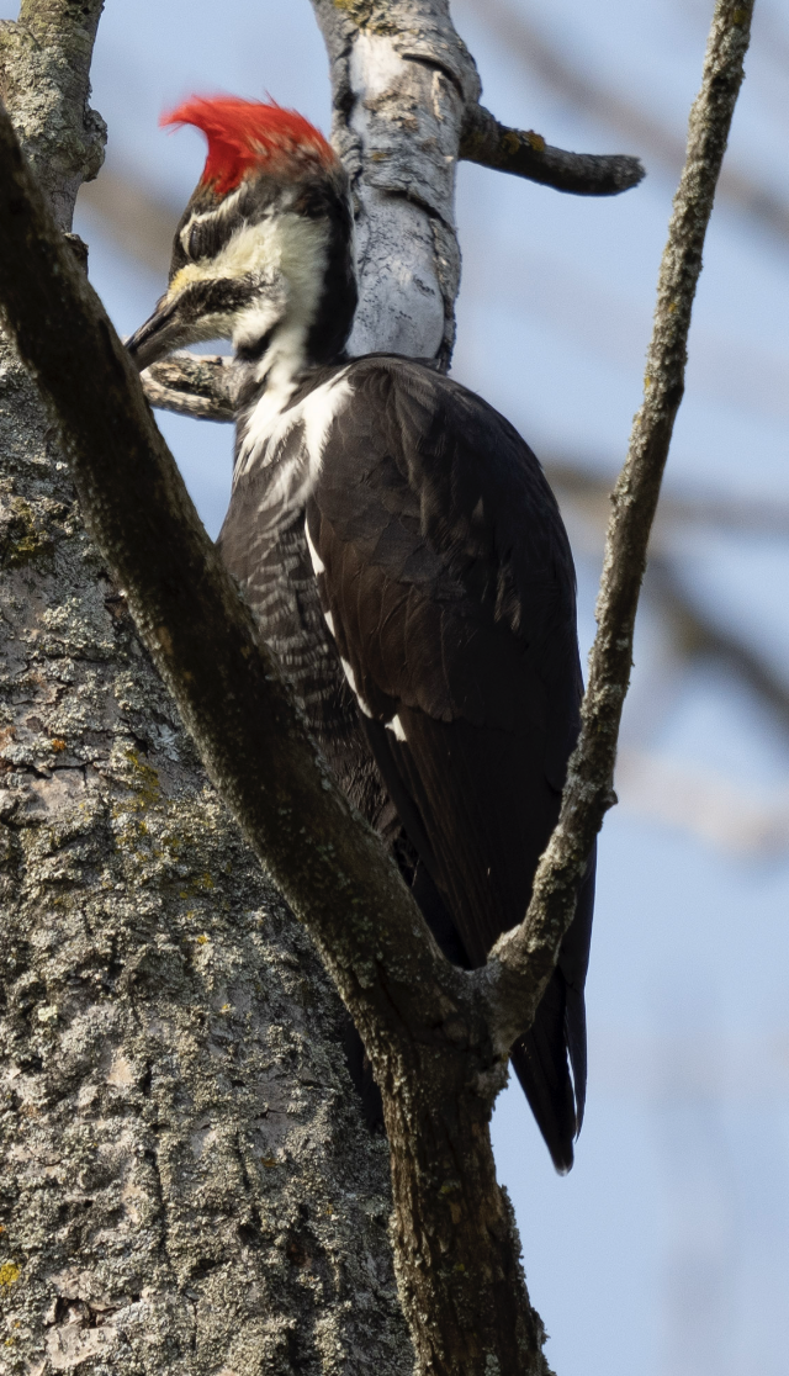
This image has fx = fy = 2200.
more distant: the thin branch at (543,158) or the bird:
The thin branch
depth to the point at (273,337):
86 cm
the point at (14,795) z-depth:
65 cm
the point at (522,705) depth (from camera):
76 cm
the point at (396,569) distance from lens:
75 cm
